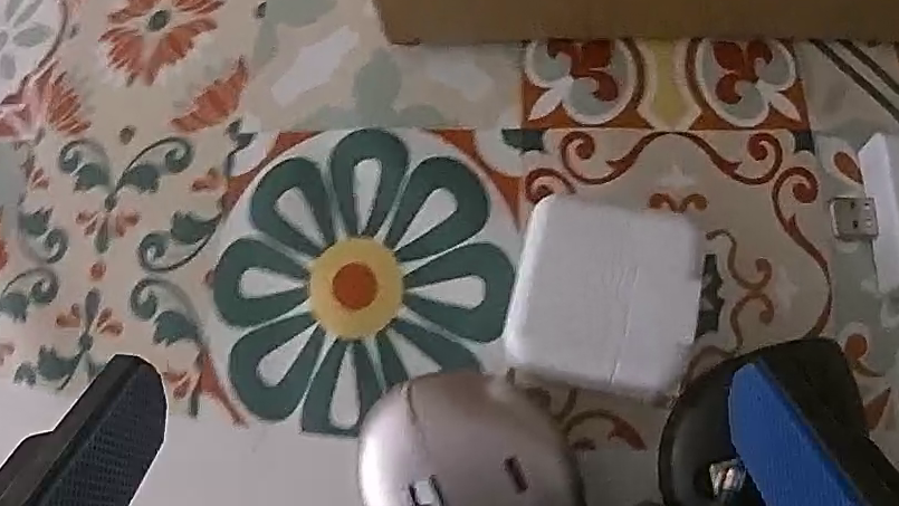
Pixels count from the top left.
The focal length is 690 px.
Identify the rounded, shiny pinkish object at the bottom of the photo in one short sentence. It looks like a computer mouse.
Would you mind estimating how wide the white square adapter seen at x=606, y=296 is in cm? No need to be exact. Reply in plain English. Just about 4 cm.
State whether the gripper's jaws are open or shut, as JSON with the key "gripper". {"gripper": "open"}
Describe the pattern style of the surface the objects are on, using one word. Floral
